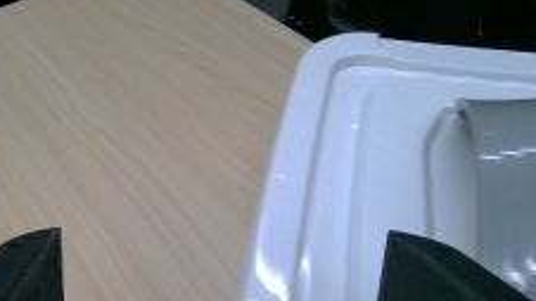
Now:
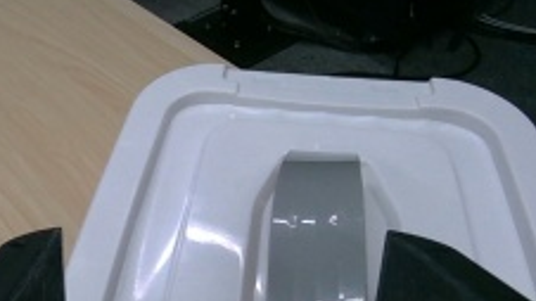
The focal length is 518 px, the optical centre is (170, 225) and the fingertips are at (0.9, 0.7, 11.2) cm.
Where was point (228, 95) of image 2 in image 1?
[384, 59]
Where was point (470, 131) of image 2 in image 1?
out of view
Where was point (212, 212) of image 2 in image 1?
[381, 159]
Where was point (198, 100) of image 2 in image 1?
[355, 62]
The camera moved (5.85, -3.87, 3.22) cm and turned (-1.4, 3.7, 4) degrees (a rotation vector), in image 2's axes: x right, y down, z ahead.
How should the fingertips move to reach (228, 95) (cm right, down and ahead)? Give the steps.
In image 1: (384, 59)
Lens distortion: small
With the camera's turn undone = (384, 59) rotated by (1.4, -3.7, -4) degrees = (335, 36)
Parallax in x = 335 - 228 = 107 px
Pixels from centre = 335 - 170 = 165 px
Depth = (focal length * move right - pixels from centre * move ahead) / parallax = (518 * 5.85 - 165 * 3.22) / 107 = (3030.3 - 531.3) / 107 = 2499 / 107 = 23.4 cm
Right of the camera = (x - centre x) * depth / focal length = (228 - 170) * 23.4 / 518 = 2.6 cm
Down from the camera = (y - centre y) * depth / focal length = (95 - 225) * 23.4 / 518 = -5.9 cm
From the fingertips = (right, down, depth) - fingertips = (2.6, -5.9, 23.4) - (0.9, 0.7, 11.2) = (1.7, -6.6, 12.2) cm
Would closing now pinch that exact spot? no
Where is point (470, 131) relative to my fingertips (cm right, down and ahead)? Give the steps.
In image 1: out of view, so can't triangulate
Depth ~ 21.4 cm
Right of the camera = (x - centre x) * depth / focal length = (470 - 170) * 21.4 / 518 = 12.4 cm
Down from the camera = (y - centre y) * depth / focal length = (131 - 225) * 21.4 / 518 = -3.9 cm
From the fingertips = (right, down, depth) - fingertips = (12.4, -3.9, 21.4) - (0.9, 0.7, 11.2) = (11.5, -4.6, 10.2) cm
Would closing now pinch that exact spot? no
